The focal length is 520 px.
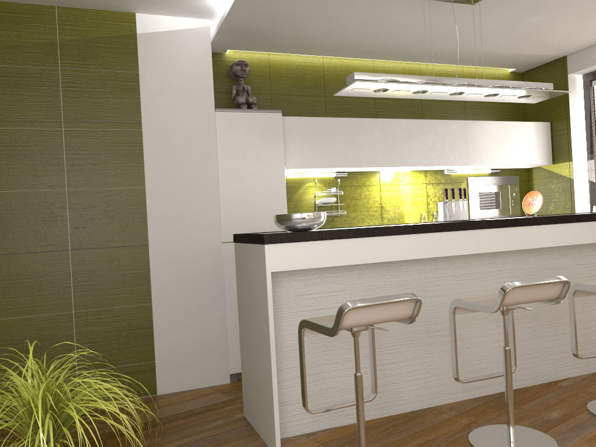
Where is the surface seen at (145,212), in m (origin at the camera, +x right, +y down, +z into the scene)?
(-1.09, -0.08, 3.71)

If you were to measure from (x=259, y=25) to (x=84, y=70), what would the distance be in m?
1.29

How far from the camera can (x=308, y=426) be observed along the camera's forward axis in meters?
2.90

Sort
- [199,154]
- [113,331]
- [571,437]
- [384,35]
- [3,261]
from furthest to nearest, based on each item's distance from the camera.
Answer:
[384,35] > [199,154] > [113,331] > [3,261] > [571,437]

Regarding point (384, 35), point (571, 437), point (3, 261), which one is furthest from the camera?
point (384, 35)

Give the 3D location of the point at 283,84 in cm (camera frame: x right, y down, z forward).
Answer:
(-13, -124, 460)

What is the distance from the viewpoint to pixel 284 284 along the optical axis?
9.40 ft

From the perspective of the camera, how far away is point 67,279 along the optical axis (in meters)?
3.52

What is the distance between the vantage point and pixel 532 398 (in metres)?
3.24

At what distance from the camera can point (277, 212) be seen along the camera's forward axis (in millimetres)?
4066

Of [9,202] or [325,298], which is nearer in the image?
[325,298]

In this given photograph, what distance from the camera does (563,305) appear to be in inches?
141

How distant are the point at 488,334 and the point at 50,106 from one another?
3288 millimetres

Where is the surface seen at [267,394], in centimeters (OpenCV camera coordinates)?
(-16, 90, 271)

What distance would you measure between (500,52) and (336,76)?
5.11 feet

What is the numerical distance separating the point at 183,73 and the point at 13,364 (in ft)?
7.62

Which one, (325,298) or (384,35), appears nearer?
(325,298)

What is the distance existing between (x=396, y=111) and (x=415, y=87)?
1819mm

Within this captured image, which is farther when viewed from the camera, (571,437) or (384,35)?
(384,35)

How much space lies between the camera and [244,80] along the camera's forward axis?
4.47 metres

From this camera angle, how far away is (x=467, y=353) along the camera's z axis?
3.29m

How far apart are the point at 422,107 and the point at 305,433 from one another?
3.43m

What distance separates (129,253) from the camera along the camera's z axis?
12.0 ft
